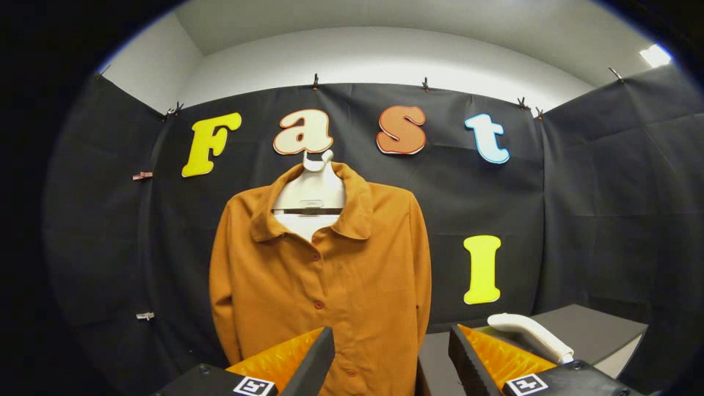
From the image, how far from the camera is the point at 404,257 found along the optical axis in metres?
0.395

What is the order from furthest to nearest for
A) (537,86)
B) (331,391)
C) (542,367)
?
1. (537,86)
2. (331,391)
3. (542,367)

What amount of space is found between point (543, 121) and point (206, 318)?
6.385 ft

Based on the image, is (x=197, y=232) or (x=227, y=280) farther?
(x=197, y=232)

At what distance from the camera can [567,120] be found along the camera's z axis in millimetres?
795

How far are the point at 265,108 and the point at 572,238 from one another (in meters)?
1.513

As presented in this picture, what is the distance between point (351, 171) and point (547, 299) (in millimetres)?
1096

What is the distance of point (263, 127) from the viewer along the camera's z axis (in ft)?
3.002

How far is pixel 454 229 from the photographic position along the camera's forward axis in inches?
33.83

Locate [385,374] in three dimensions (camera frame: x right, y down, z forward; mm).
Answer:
(43, 354, 311)

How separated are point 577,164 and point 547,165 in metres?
0.177

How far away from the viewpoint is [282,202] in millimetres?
457

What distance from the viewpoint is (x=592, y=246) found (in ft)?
2.006

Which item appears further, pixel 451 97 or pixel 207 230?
pixel 451 97

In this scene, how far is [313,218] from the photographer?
0.437 metres

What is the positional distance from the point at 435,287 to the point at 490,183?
1.809 feet

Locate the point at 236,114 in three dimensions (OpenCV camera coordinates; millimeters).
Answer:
(-526, -441, 923)

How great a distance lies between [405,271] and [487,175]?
758 mm

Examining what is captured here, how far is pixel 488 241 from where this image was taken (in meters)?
0.848

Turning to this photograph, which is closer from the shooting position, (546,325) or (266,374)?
(266,374)

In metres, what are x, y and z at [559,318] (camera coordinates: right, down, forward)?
(0.508, 0.330, 0.354)

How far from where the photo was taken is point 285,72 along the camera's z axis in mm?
1048

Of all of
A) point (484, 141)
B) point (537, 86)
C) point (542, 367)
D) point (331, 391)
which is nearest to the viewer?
point (542, 367)
